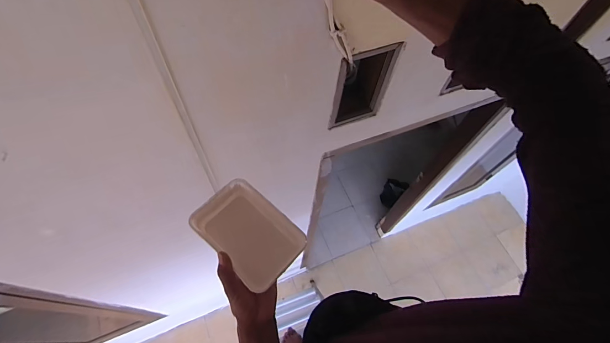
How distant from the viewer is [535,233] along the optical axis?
0.298 metres

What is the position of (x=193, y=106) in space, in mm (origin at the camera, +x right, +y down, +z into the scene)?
(-218, -127, 617)

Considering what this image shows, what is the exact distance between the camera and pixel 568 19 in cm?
98.2

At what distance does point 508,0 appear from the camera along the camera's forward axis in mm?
284

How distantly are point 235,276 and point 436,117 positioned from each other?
838 millimetres

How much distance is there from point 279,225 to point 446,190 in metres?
2.113

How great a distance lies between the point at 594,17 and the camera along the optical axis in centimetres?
100.1

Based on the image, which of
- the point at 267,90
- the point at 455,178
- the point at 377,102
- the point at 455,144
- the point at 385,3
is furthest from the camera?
the point at 455,178

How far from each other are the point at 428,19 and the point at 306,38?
30.9 centimetres

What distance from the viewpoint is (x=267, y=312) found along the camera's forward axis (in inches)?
18.82

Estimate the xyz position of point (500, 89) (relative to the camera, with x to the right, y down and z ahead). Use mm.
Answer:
(199, -84, 322)

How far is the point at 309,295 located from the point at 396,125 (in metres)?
1.799

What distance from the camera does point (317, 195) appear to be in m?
1.308

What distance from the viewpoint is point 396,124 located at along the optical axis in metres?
1.047

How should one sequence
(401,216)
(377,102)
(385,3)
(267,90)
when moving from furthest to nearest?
1. (401,216)
2. (377,102)
3. (267,90)
4. (385,3)

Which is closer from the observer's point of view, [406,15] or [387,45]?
[406,15]

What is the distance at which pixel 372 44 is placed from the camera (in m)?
0.667

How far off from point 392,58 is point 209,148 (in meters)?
0.479

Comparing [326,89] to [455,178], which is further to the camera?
[455,178]

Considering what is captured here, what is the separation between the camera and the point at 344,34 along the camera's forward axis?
0.587 meters

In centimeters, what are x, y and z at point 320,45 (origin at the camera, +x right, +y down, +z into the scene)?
(2.9, -23.8, 59.8)

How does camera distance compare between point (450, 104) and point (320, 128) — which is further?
point (450, 104)

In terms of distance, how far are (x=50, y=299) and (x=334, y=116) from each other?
120.1 centimetres
